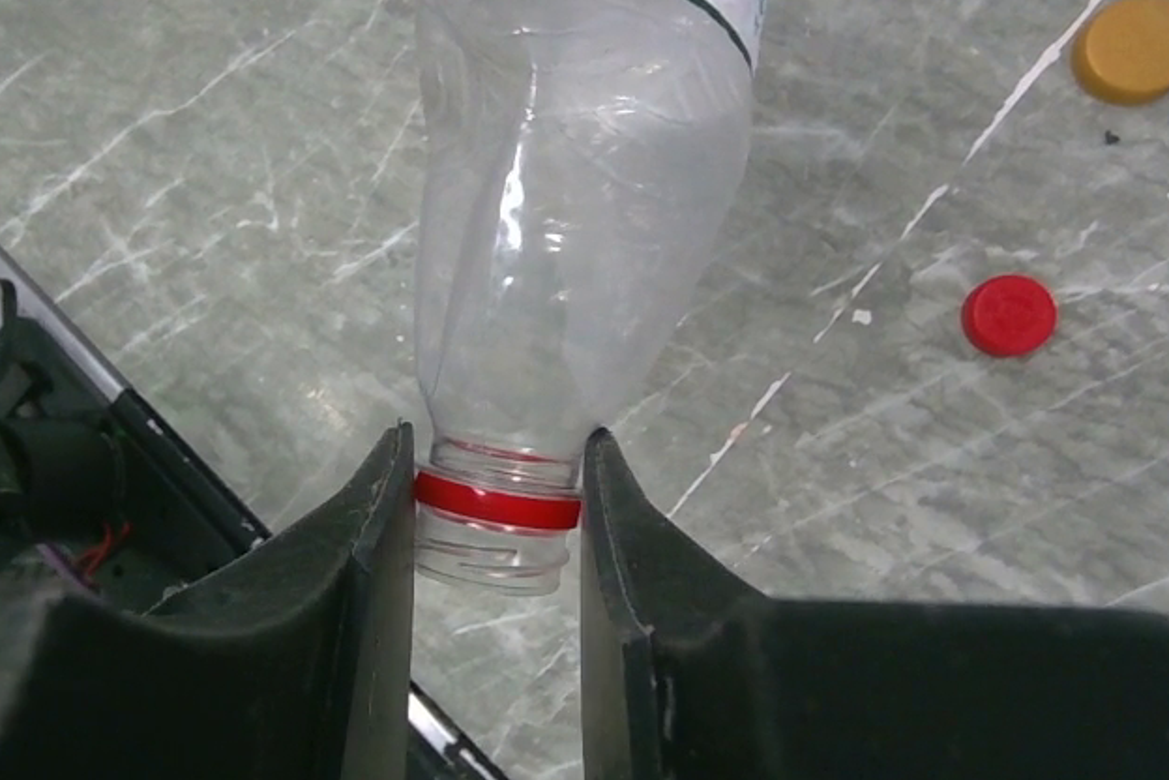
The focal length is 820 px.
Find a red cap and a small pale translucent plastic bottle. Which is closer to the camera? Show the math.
Red cap: at (1010, 308), depth ≈ 31.3 cm
Small pale translucent plastic bottle: at (591, 2), depth ≈ 12.8 cm
Comparison: 12.8 < 31.3
Answer: small pale translucent plastic bottle
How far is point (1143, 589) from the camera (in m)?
0.301
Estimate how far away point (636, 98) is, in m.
0.128
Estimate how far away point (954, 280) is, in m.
0.328
